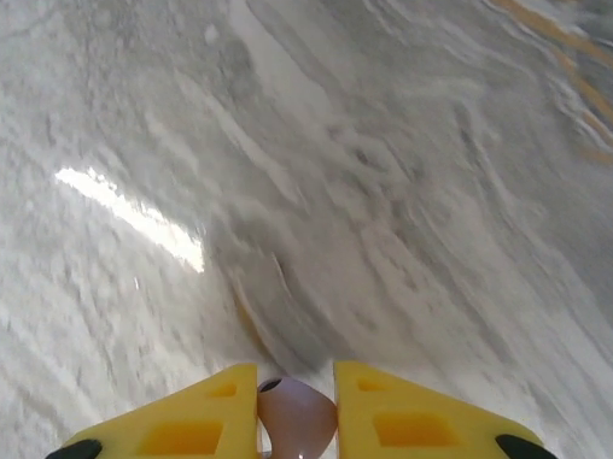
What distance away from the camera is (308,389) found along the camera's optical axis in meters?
0.089

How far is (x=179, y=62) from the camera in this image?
0.268 ft

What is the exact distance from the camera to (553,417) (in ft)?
0.346

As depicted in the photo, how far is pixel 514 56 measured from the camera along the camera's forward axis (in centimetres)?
7.9

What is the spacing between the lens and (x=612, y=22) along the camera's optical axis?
0.077 metres

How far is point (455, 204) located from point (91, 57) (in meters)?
0.072

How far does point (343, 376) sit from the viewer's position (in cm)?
8.5

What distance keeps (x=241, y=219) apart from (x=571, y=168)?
6.2cm

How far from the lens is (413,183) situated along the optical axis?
8.8 centimetres

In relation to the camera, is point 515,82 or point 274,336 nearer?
point 515,82

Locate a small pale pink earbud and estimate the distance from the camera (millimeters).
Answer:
[293, 431], 85 millimeters

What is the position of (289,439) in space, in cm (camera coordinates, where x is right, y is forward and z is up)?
(-0.3, 8.4, -3.7)

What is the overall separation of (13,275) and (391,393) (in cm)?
8.1

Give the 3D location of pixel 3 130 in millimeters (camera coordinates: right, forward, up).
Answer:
(-58, 87, 19)

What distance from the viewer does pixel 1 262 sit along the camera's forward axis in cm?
9.7

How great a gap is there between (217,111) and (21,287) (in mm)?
58

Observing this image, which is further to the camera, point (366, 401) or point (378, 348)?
point (378, 348)
